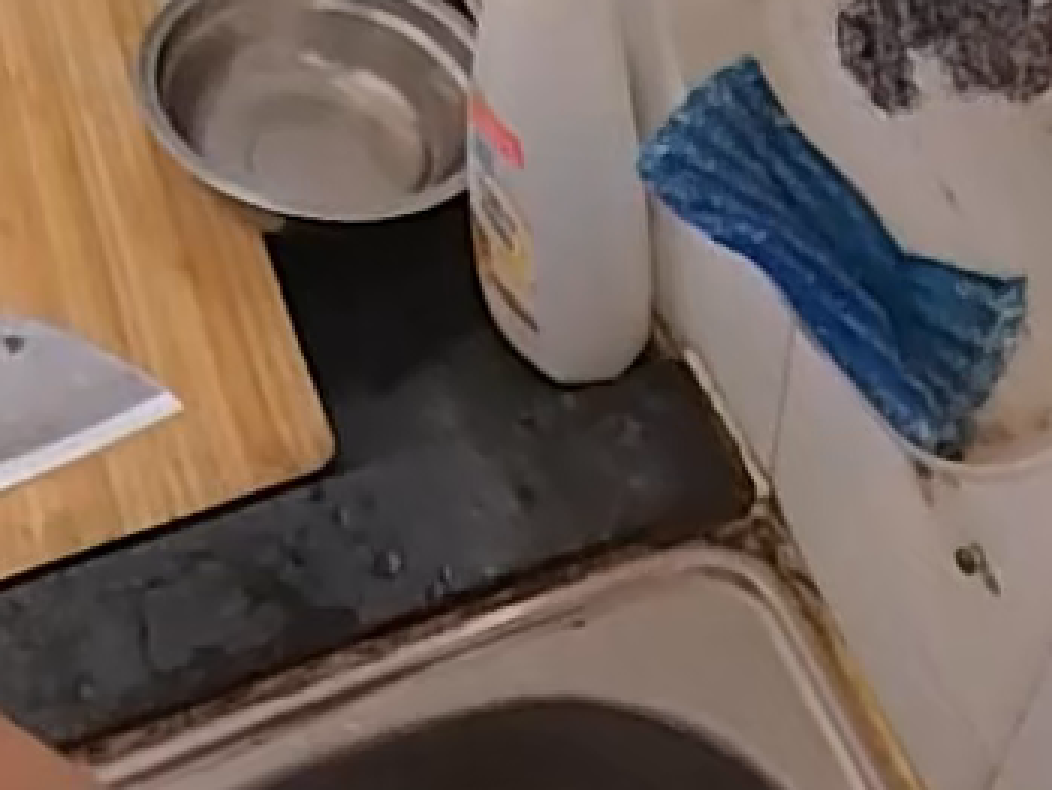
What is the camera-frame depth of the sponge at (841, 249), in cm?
38.5
